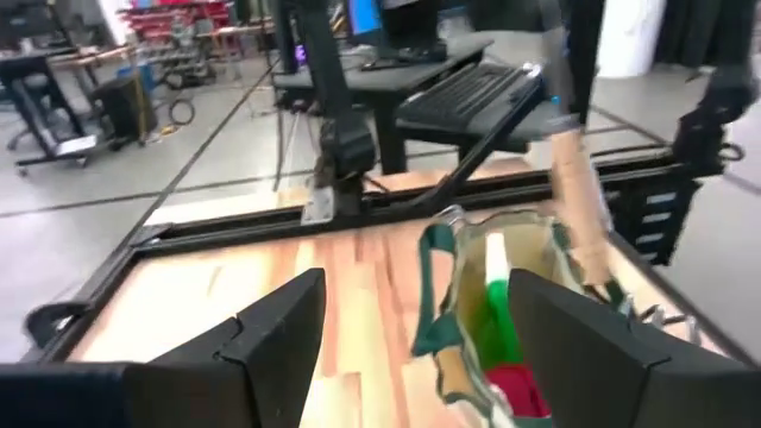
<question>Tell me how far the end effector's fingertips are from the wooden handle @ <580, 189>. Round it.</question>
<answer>About 0.12 m from the wooden handle @ <580, 189>.</answer>
